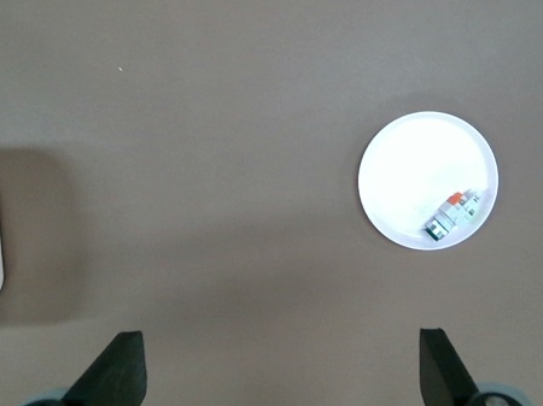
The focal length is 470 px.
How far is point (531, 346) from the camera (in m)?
0.645
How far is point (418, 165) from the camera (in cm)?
62.9
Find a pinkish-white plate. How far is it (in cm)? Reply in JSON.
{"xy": [413, 168], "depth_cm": 63.0}
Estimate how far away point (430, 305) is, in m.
0.646
